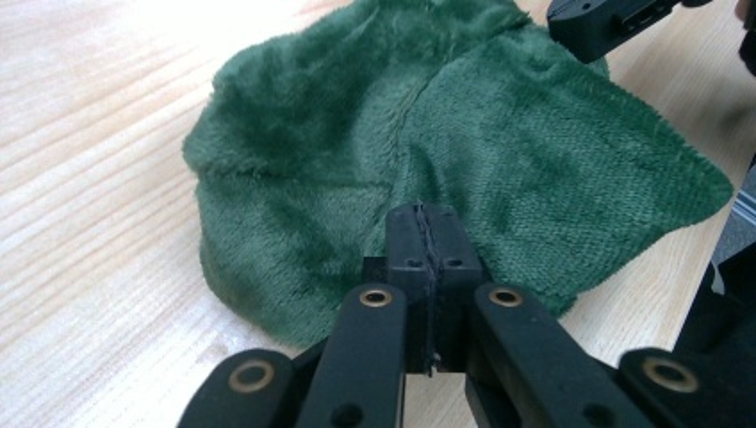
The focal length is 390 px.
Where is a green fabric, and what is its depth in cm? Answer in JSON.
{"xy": [423, 102], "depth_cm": 14.0}
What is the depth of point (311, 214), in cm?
11.5
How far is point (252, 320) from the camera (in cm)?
11.2
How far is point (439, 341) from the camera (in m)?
0.082
